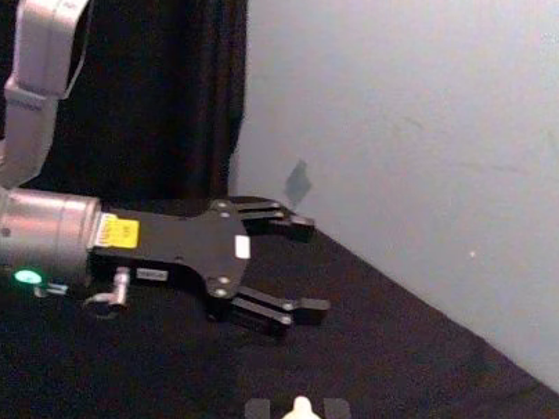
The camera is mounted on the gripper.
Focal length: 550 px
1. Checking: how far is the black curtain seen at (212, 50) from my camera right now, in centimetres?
about 92.3 cm
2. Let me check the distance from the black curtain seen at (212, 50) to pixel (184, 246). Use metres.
about 0.652 m
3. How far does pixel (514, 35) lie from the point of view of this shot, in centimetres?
about 49.6 cm
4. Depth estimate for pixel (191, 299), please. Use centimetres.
about 54.5 cm
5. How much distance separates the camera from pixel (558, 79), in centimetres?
about 46.2 cm
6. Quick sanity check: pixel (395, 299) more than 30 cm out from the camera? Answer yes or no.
yes
